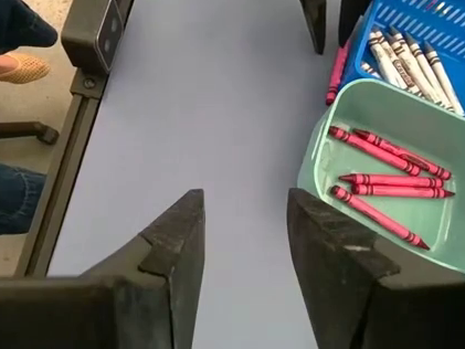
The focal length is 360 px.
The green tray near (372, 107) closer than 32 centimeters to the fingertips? yes
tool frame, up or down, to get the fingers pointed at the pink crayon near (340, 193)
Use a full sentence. For pointing at the pink crayon near (340, 193), the required vertical shift in gripper coordinates is down.
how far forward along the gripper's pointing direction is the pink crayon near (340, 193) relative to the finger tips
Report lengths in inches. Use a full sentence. The forward offset of the pink crayon near (340, 193) from the gripper's fingertips along the gripper's axis is 6.2 inches.
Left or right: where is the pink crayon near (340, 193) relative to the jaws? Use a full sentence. Relative to my fingers, the pink crayon near (340, 193) is on my right.
